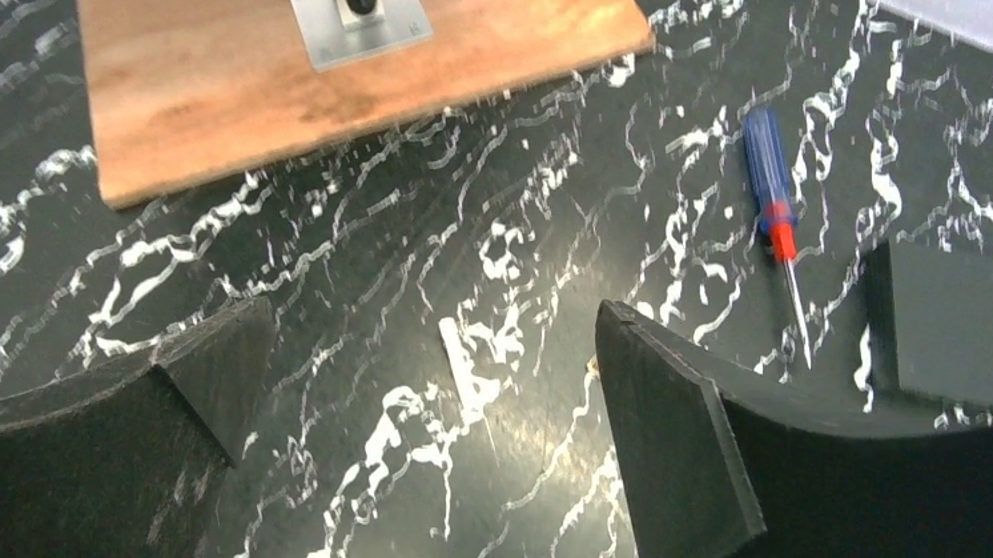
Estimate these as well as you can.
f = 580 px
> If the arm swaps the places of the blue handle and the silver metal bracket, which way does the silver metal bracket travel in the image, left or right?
Right.
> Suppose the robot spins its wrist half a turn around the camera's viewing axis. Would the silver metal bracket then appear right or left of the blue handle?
Right.
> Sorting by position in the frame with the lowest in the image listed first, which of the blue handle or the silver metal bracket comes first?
The blue handle.
